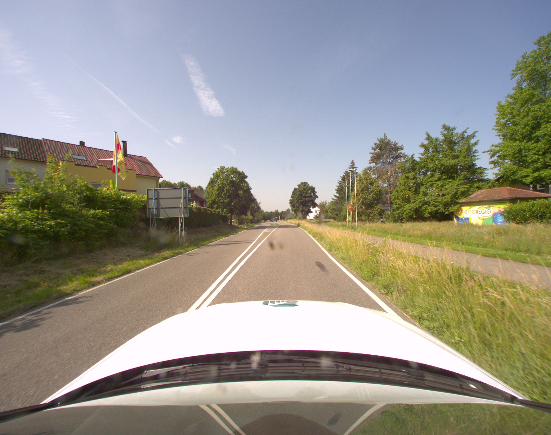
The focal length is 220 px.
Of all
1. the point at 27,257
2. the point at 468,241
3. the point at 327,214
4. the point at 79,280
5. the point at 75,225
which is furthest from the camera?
the point at 327,214

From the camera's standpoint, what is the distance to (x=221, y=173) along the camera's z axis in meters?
35.7

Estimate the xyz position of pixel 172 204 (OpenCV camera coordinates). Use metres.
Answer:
(-6.30, -0.80, 13.34)

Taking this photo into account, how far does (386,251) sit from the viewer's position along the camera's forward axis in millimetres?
5692

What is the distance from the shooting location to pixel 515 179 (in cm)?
2307

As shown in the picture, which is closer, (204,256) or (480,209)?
(204,256)

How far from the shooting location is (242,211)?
44.2 m

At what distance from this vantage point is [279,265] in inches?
279

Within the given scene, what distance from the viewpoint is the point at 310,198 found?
5052 centimetres

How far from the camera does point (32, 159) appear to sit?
22.0 meters

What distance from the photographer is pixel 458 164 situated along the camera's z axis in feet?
76.1

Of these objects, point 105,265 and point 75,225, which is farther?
point 75,225

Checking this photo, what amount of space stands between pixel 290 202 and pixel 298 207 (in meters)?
2.60

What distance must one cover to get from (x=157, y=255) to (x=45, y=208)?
4278 mm

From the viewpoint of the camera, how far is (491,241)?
8.75m

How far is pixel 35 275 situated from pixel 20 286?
0.95 meters

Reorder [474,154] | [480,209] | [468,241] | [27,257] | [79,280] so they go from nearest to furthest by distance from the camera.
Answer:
[79,280], [27,257], [468,241], [480,209], [474,154]

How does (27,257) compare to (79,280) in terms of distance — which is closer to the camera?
(79,280)

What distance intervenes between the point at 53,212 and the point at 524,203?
26.6 metres

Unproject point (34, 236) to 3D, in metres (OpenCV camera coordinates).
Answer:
(-7.62, 0.60, 6.94)

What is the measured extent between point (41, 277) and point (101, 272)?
1.30m

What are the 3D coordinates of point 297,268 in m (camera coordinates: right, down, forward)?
(0.67, 1.53, 6.59)

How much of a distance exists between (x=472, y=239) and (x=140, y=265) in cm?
1393
